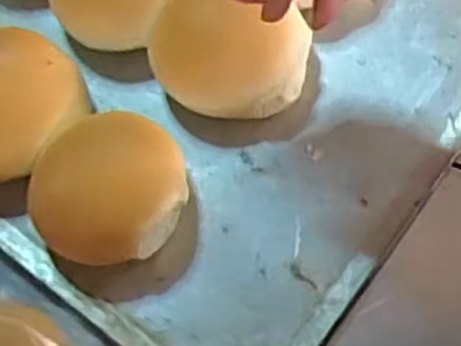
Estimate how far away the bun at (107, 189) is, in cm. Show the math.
Edges: (27, 189), (189, 189)
Physical size ~ 9.0 cm
Size in the image = 189 - 27 = 162 px
Focal length ~ 790 px
Distance from the camera = focal length * physical size / size in the image = 790 * 9.0 / 162 = 43.9 cm
